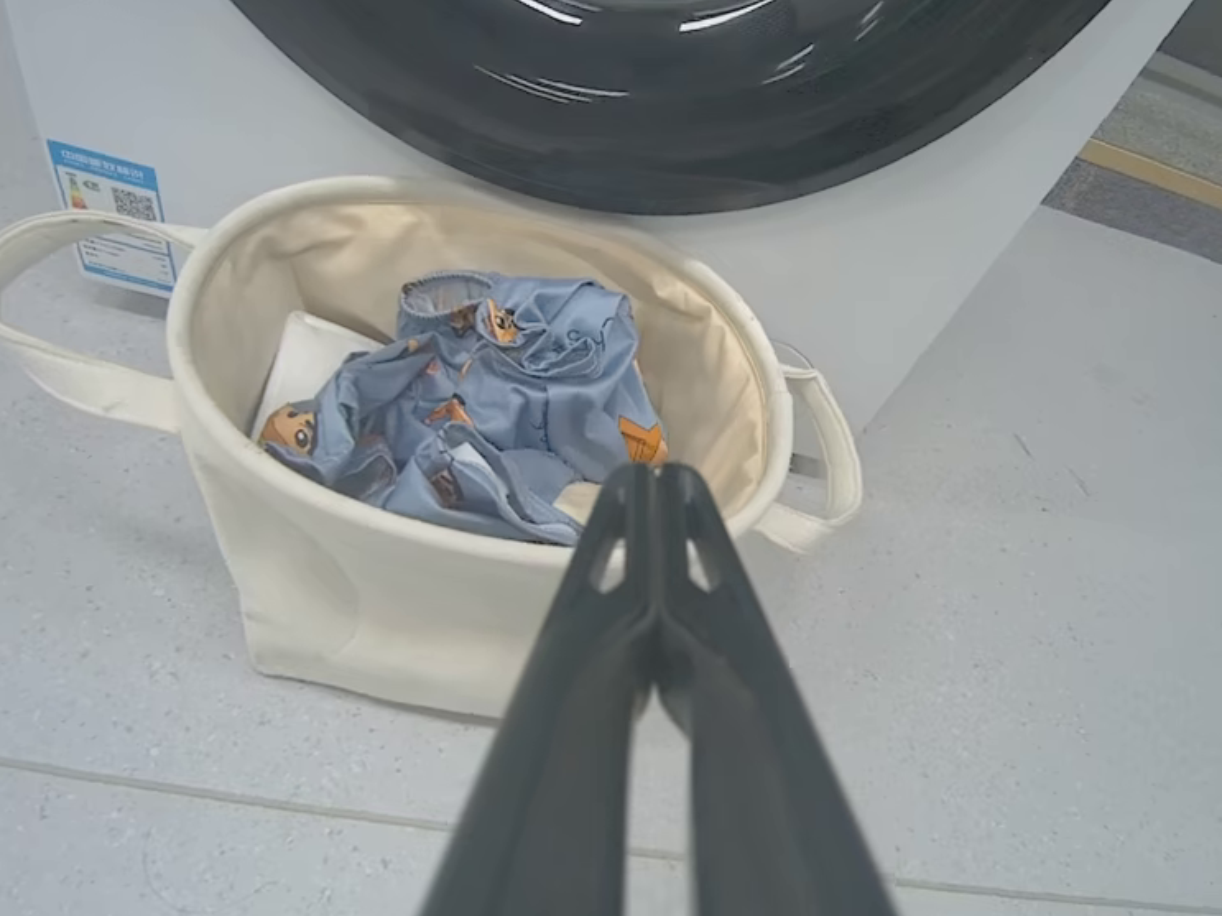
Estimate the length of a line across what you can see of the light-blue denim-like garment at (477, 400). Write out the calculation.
Physical size ≈ 17.9 cm
Edge pixels: (328, 383), (658, 421)
Apparent size = √((658 − 328)² + (421 − 383)²) = 332 px
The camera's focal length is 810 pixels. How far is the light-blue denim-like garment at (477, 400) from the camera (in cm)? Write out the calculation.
Distance from the camera = focal length × physical size / apparent size = 810 × 17.9 / 332 = 43.7 cm
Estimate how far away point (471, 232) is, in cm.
50.2
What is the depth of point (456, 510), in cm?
34.6
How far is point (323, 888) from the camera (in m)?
0.408
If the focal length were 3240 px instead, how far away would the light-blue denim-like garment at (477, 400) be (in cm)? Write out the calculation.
Distance from the camera = focal length × physical size / apparent size = 3240 × 17.9 / 332 = 174.7 cm
